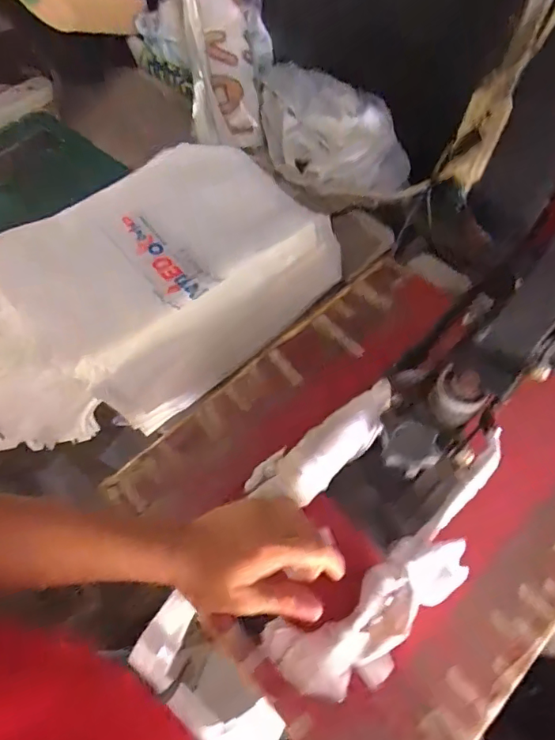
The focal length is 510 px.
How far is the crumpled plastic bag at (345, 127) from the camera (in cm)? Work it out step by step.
Endpoints: (261, 110), (409, 177)
Real span: about 31.6 cm
Span in the image = sqrt((409 - 261)^2 + (177 - 110)^2) = 162 px
Depth = focal length * real span / span in the image = 510 * 31.6 / 162 = 99.5 cm
